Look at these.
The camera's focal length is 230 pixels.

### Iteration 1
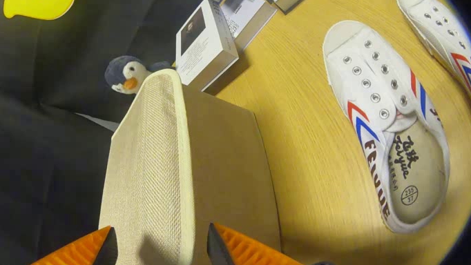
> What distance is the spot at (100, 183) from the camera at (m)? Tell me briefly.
Roughly 0.842 meters.
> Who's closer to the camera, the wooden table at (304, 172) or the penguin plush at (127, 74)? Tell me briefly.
Pretty sure it's the wooden table.
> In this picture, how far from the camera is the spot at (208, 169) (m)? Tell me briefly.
About 0.208 meters from the camera.
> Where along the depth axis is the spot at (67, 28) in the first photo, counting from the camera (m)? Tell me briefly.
0.589 meters or so.
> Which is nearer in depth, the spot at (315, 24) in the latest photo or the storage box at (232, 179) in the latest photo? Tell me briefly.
The storage box at (232, 179) in the latest photo.

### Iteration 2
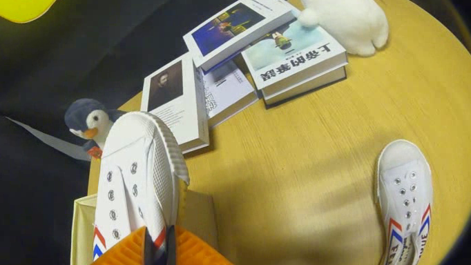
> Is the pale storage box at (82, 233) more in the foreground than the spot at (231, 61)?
yes
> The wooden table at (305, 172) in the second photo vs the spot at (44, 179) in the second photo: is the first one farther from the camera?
no

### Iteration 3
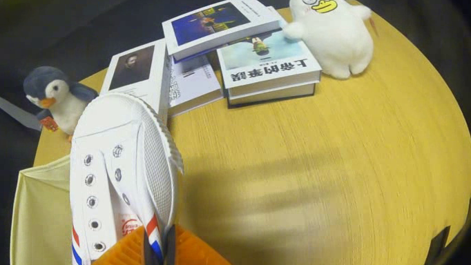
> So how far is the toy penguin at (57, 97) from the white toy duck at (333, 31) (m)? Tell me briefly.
It's about 0.559 meters.

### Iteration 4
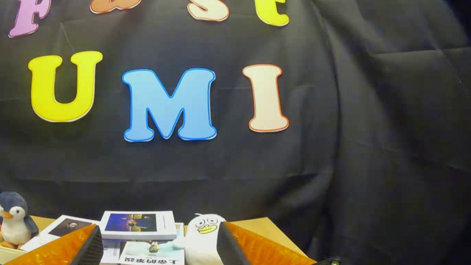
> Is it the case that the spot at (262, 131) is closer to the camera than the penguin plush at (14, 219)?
no
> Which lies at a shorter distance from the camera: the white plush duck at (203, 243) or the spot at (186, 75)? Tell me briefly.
The white plush duck at (203, 243) is closer to the camera.
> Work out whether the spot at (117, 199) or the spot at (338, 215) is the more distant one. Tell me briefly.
Probably the spot at (338, 215).
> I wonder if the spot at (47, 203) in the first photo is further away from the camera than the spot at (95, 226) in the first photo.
no
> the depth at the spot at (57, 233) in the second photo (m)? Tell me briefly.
Roughly 0.659 meters.
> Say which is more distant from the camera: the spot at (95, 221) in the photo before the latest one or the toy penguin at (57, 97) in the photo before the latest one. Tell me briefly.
the toy penguin at (57, 97) in the photo before the latest one
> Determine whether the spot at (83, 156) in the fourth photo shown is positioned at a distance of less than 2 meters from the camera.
yes
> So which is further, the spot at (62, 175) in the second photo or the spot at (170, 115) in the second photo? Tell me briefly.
I'd go with the spot at (62, 175) in the second photo.
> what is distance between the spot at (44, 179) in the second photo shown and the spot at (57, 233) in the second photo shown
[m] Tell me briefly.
Looks like 0.298 meters.
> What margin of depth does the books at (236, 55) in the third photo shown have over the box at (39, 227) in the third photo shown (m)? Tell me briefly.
0.168 meters more distance.
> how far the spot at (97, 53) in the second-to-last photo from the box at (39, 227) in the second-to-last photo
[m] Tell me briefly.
That's roughly 0.672 meters.
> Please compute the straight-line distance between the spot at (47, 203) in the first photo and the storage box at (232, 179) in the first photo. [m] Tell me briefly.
approx 0.844 meters
